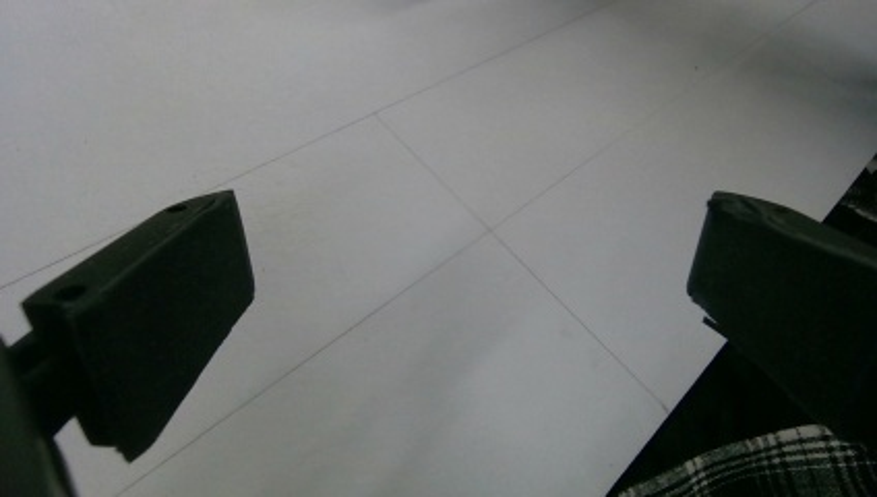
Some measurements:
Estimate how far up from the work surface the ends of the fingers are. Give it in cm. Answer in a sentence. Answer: The fingertips are 8.7 cm off the work surface.
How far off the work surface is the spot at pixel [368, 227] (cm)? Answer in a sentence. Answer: Measured up from the work surface, the spot at pixel [368, 227] is at 0.0 cm.
